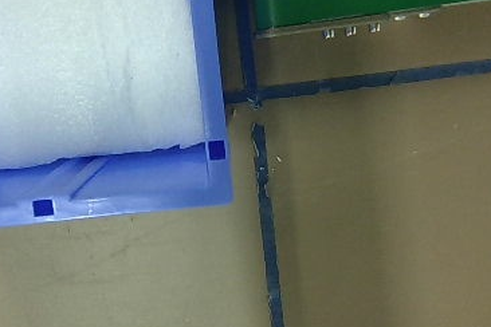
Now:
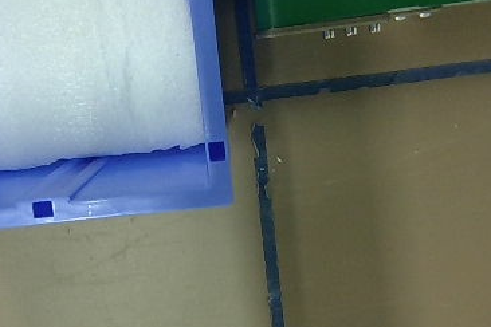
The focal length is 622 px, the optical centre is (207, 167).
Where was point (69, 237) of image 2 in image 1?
[69, 236]
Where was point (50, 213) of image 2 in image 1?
[50, 212]
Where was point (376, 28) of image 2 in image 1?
[375, 28]
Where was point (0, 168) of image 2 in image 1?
[1, 166]
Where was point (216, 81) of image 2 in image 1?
[216, 80]
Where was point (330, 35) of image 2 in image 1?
[330, 35]
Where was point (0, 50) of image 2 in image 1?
[1, 49]
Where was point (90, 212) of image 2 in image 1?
[90, 210]
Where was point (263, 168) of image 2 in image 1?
[263, 167]
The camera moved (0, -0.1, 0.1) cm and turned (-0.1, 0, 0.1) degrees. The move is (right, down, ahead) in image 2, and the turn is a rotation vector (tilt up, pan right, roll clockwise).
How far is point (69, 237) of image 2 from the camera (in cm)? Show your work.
Match in image 1: (69, 236)
Lens distortion: small
Corrected for the turn = (69, 236) rotated by (0.1, 0, -0.1) degrees = (69, 235)
Disparity in y = 235 - 237 = -2 px, too small to triangulate
Depth ≈ 47.7 cm
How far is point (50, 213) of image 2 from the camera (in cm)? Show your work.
Match in image 1: (50, 212)
Lens distortion: small
Corrected for the turn = (50, 212) rotated by (0.1, 0, -0.1) degrees = (50, 211)
Disparity in y = 211 - 213 = -2 px, too small to triangulate
Depth ≈ 31.6 cm
